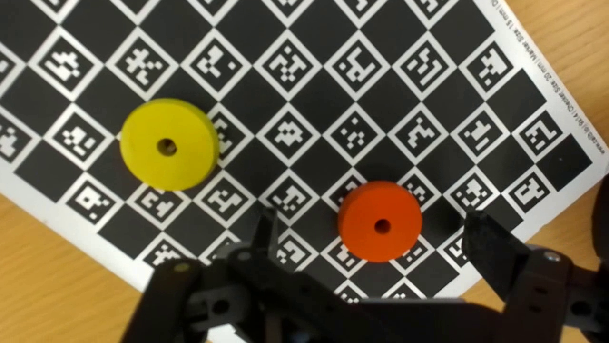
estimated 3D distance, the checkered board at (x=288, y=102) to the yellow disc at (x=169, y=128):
1.9 in
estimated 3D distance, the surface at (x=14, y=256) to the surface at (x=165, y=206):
3.8 in
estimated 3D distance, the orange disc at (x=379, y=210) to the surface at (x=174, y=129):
3.5 in
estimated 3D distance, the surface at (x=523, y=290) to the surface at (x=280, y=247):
3.9 in
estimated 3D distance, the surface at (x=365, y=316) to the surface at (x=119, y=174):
4.6 in
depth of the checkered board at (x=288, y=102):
5.6 in
